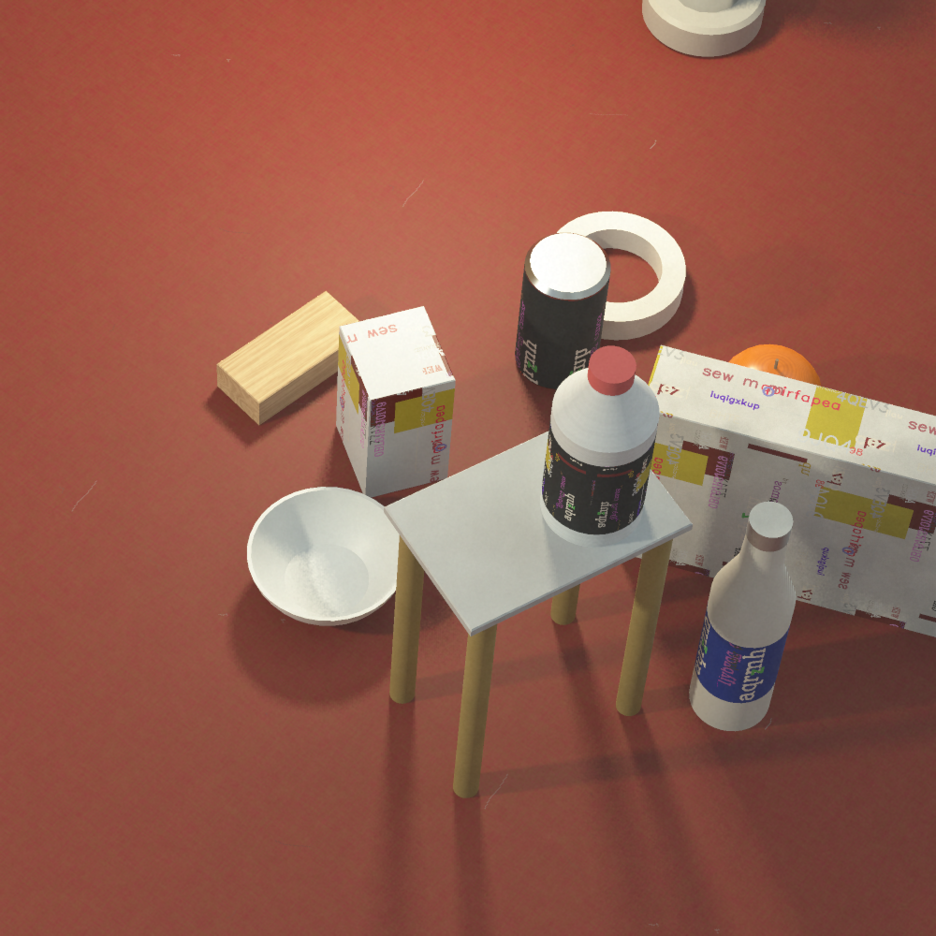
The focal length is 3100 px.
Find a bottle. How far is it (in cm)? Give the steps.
Location: (746, 626)
Edge pixels: (706, 606), (789, 625)
Apparent size = √((789 - 706)² + (625 - 606)²) = 85 px
Physical size ≈ 5.9 cm
Depth = focal length · physical size / apparent size = 3100 · 5.9 / 85 = 215.2 cm
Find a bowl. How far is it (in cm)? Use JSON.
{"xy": [325, 555], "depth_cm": 233.5}
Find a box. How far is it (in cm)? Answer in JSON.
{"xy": [394, 402], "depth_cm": 228.0}
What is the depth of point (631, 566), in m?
2.349
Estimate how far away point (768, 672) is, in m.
2.214
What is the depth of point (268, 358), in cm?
240.8
